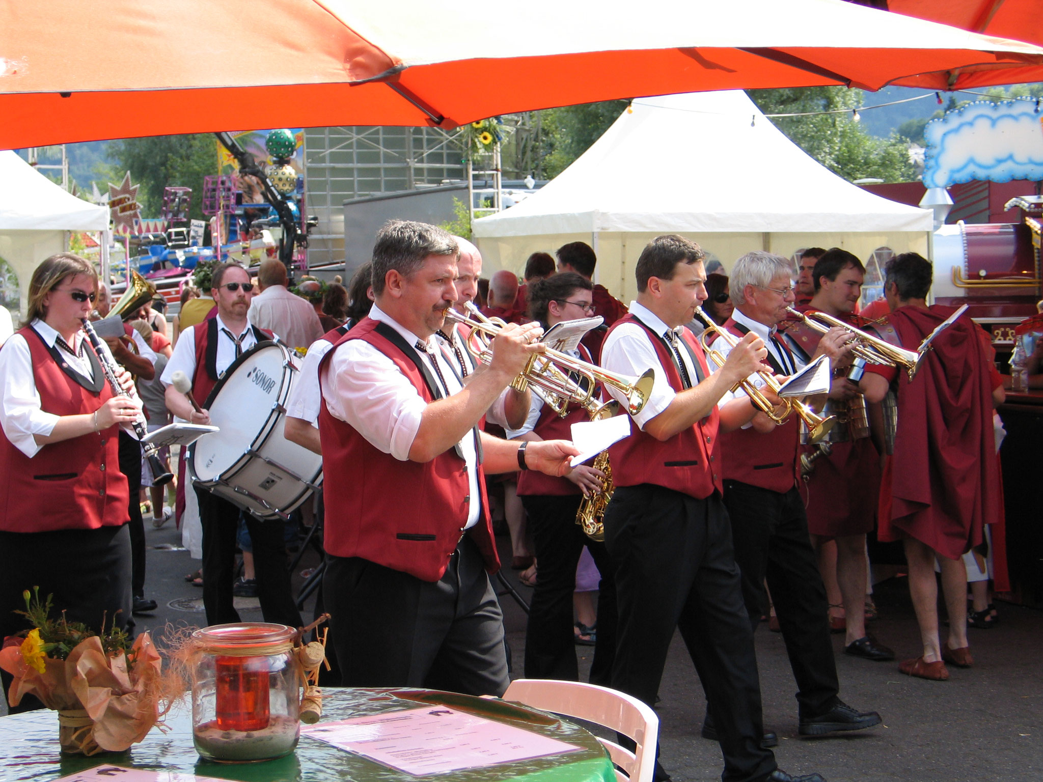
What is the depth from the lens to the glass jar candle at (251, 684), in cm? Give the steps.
Opposite edges: (245, 623), (245, 763)
True size parallel to the image plane ≈ 27.4 cm
Size in the image = 763 − 623 = 140 px
Focal length ≈ 1050 px
Distance = focal length × true size / size in the image = 1050 × 27.4 / 140 = 205.5 cm
